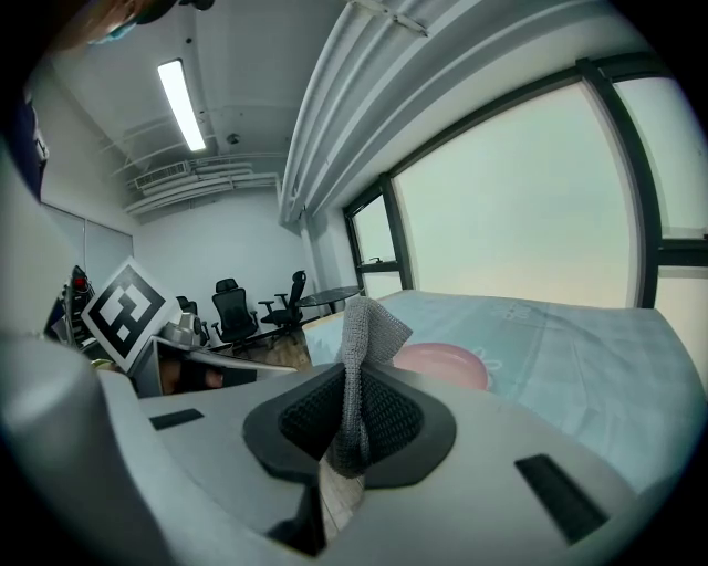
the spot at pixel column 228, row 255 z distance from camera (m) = 2.36
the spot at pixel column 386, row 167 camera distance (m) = 1.32
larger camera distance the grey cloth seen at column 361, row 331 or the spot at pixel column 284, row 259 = spot at pixel column 284, row 259
